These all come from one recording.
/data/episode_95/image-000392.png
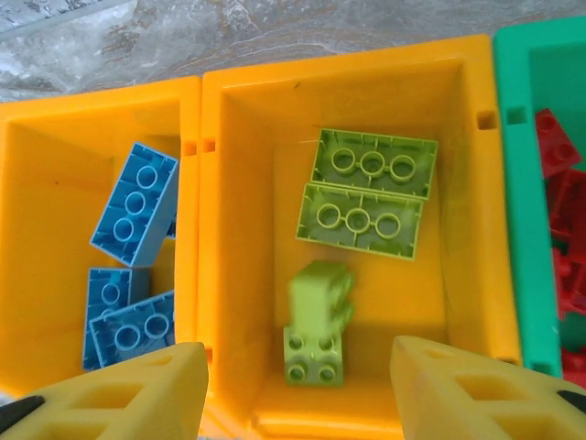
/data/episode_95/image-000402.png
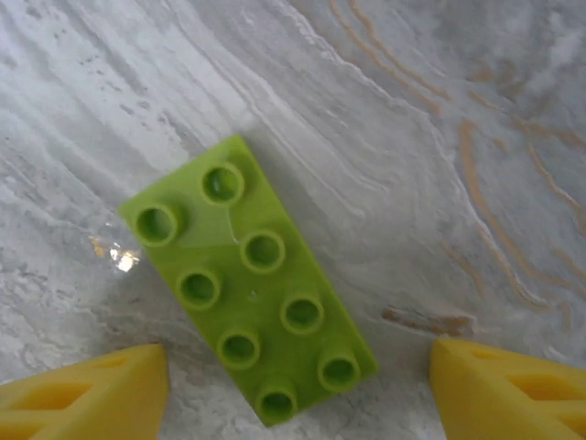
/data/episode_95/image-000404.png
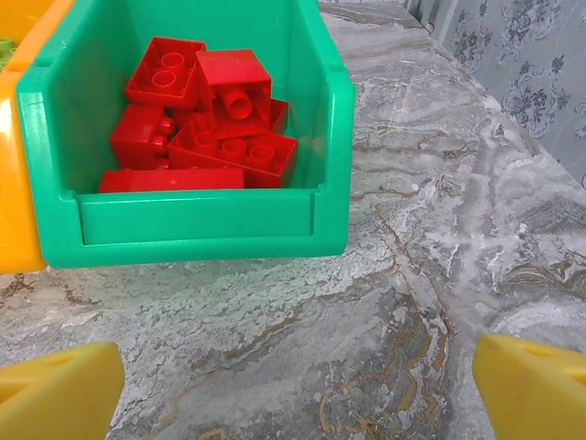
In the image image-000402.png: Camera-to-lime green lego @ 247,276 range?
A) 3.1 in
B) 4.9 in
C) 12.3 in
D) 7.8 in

A)

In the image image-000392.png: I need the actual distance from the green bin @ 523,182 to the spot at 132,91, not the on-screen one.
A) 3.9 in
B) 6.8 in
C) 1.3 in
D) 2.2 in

B)

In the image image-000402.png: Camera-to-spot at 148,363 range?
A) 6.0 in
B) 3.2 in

B)

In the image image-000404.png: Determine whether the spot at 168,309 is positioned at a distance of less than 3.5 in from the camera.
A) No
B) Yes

A)

